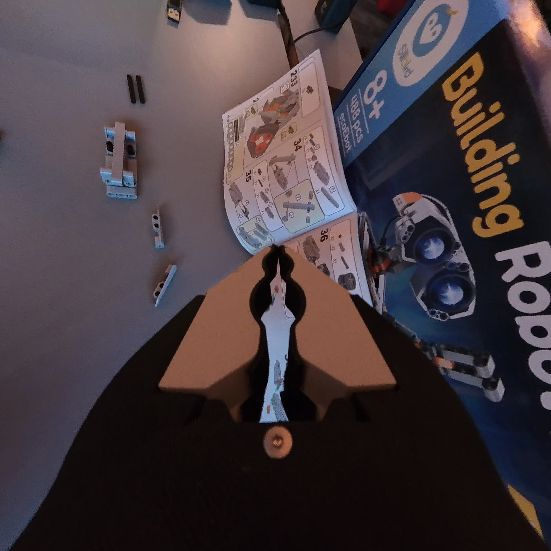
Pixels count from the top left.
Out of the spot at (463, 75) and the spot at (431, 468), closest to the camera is the spot at (431, 468).
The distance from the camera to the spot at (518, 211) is 10 cm.
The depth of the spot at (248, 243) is 26 cm.
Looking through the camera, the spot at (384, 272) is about 17 cm away.
